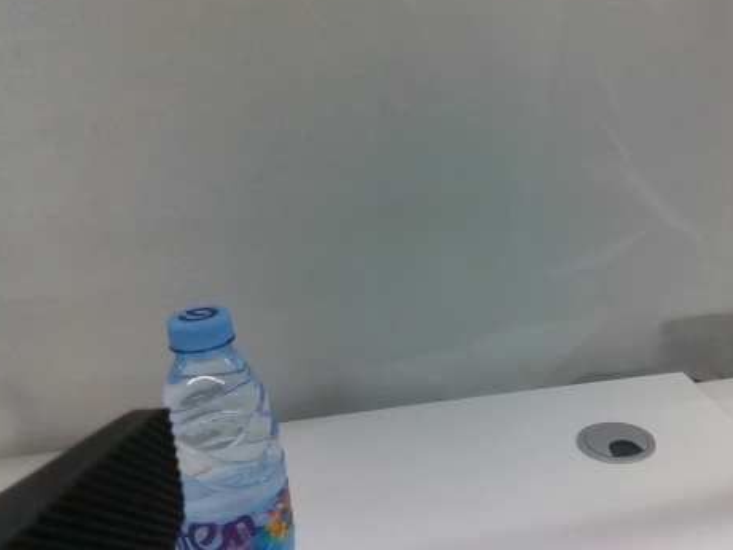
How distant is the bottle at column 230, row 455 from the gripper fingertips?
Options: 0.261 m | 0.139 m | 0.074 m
0.261 m

